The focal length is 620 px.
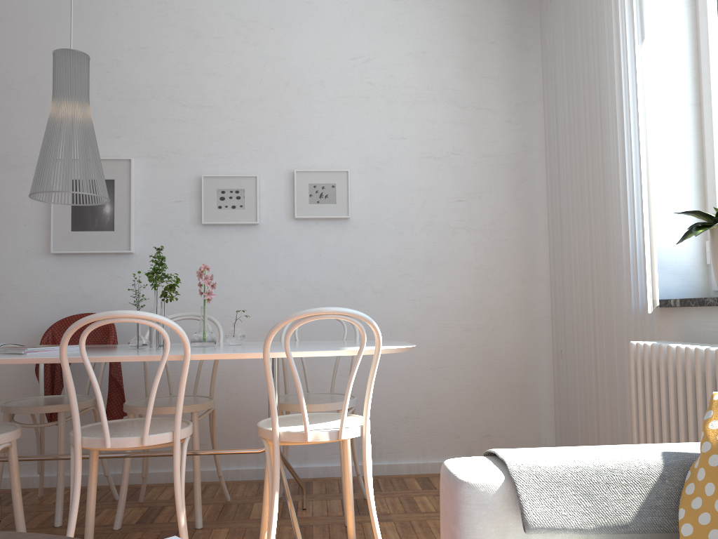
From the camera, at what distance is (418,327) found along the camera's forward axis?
139 inches

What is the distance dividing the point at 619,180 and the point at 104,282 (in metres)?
2.66

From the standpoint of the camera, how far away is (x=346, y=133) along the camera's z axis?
3.57 metres

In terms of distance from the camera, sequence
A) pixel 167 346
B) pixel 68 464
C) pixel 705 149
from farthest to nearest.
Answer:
1. pixel 68 464
2. pixel 705 149
3. pixel 167 346

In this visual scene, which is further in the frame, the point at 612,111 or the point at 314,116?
the point at 314,116

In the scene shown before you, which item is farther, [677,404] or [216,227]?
[216,227]

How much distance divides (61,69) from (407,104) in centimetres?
187

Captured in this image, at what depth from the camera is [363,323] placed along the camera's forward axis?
3.52 m

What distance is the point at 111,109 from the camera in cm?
348

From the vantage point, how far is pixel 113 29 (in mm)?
3503

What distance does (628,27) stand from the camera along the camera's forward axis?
2.53 m

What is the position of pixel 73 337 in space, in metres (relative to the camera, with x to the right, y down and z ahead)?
(-1.46, 0.29, 3.18)

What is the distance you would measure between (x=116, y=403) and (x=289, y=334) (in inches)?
62.6

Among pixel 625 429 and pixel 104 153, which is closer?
pixel 625 429

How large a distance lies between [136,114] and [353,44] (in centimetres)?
130

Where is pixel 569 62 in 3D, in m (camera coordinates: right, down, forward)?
(1.06, -1.09, 3.13)

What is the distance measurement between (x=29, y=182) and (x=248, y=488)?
205 cm

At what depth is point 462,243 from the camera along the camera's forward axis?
3587mm

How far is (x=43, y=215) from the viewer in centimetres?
342

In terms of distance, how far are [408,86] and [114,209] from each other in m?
1.80

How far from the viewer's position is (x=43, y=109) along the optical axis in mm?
3451

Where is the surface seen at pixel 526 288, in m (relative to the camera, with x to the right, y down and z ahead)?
(0.97, 0.05, 3.60)

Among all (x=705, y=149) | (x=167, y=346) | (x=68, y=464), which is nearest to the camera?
(x=167, y=346)
